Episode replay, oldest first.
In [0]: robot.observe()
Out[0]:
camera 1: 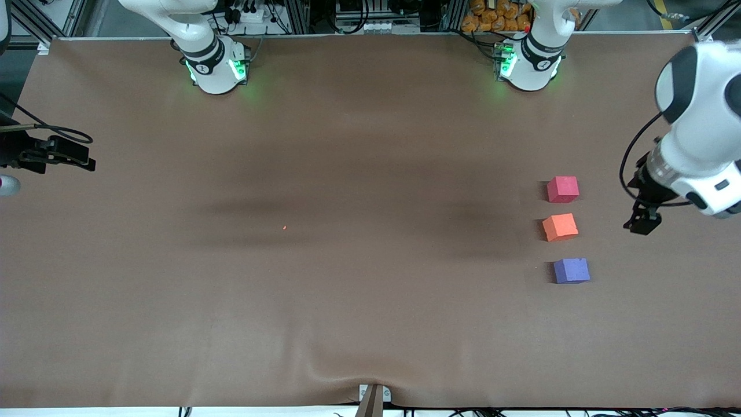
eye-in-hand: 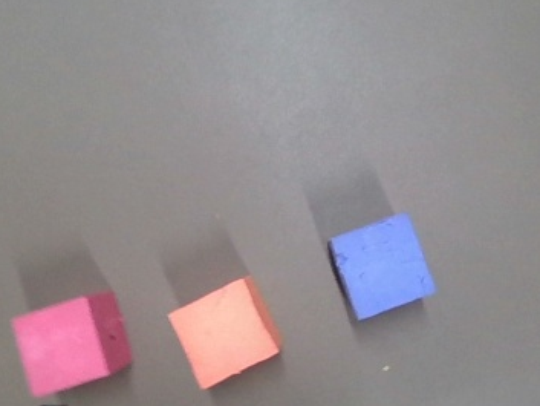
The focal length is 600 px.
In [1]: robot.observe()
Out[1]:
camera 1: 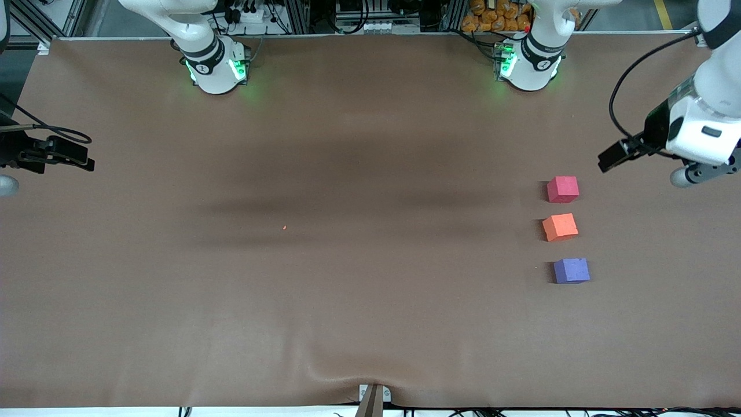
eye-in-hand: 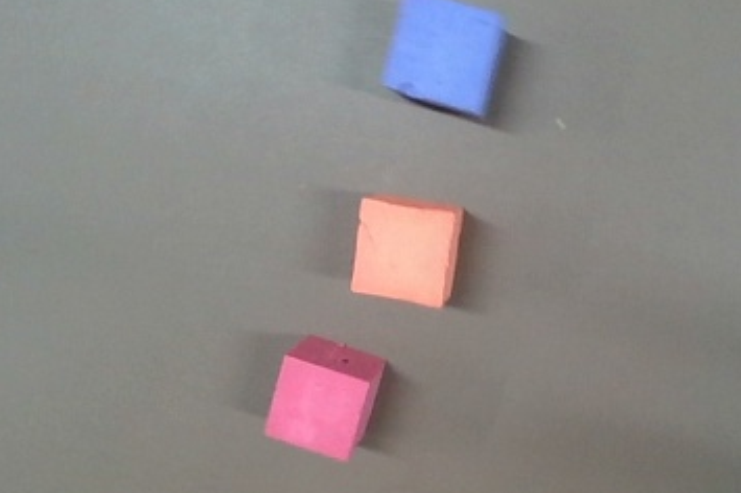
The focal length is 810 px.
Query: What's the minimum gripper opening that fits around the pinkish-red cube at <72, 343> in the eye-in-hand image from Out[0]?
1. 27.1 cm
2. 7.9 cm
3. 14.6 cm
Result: 2.
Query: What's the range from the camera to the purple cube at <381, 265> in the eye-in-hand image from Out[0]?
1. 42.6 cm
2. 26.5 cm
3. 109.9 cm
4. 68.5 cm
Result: 1.
